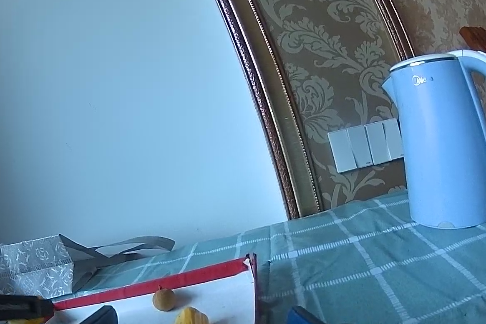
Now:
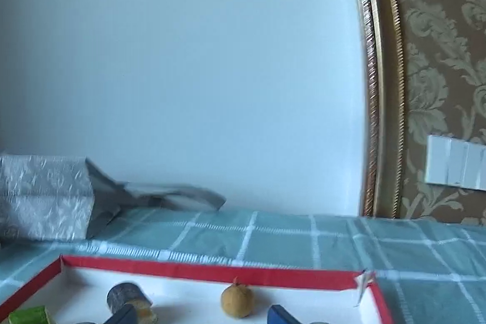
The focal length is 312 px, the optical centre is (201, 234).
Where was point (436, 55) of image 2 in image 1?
[314, 63]
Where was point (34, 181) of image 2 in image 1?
[28, 260]
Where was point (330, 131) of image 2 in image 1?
[249, 161]
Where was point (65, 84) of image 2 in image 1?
[36, 180]
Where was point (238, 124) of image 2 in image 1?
[175, 179]
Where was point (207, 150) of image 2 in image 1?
[158, 207]
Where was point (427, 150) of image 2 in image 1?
[330, 146]
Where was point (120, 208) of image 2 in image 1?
[97, 268]
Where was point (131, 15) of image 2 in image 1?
[72, 112]
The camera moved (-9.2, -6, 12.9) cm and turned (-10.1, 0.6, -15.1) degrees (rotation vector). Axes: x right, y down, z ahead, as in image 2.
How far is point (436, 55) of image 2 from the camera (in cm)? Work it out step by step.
In image 1: (314, 63)
Lens distortion: too large to triangulate
Depth by eye ≈ 37.2 cm
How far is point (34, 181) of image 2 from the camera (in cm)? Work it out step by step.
In image 1: (28, 260)
Lens distortion: too large to triangulate
Depth by eye ≈ 42.3 cm
